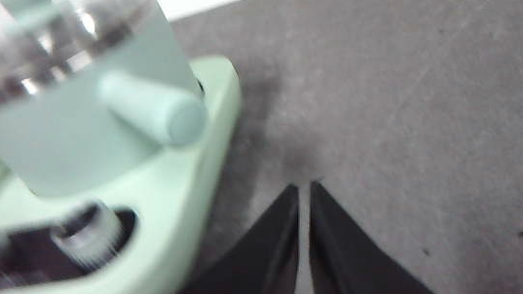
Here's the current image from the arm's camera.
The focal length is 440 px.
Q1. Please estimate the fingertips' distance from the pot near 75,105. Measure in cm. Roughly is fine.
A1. 21 cm

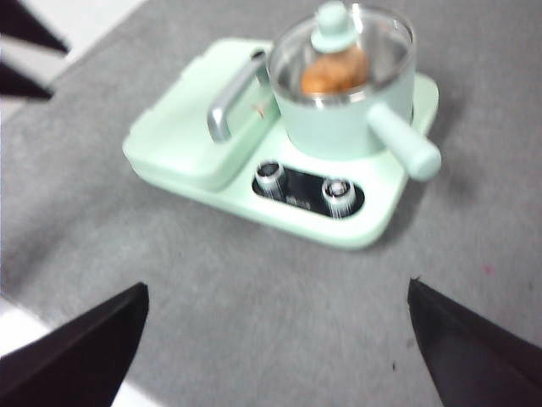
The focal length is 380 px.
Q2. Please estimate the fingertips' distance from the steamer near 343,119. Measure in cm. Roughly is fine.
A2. 29 cm

